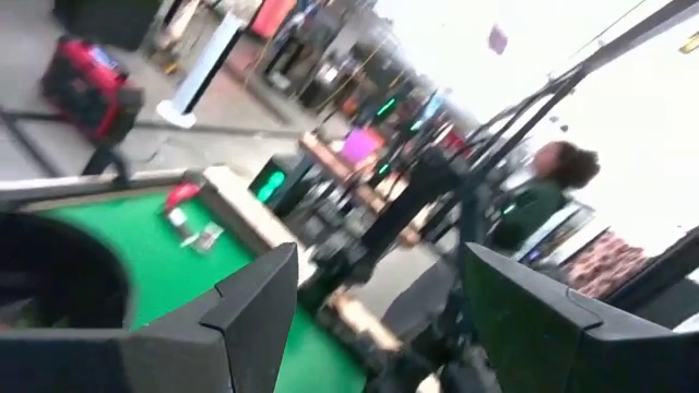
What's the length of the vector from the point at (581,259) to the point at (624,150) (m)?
1.267 m.
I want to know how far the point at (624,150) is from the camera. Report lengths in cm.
377.7 cm.
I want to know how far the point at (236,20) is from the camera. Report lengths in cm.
270.7 cm.
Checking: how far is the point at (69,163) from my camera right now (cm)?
180.6 cm.
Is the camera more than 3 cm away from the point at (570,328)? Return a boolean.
True
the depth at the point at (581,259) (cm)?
393.5 cm.
